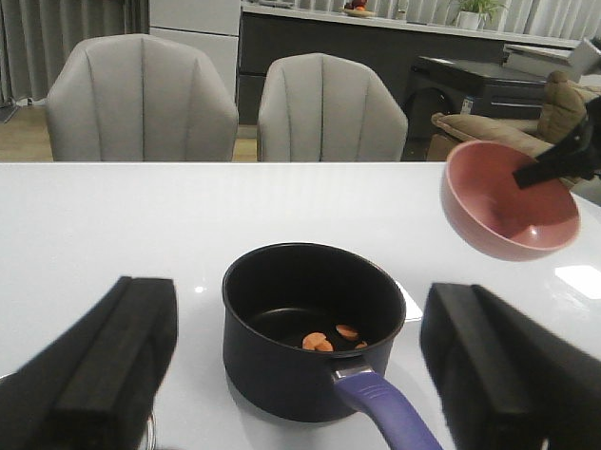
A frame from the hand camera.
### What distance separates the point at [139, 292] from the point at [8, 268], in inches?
21.6

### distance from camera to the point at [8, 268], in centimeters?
55.5

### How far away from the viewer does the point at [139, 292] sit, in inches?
4.0

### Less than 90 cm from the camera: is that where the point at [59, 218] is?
Yep

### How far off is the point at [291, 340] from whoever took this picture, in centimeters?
50.2

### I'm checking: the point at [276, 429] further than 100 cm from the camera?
Nope

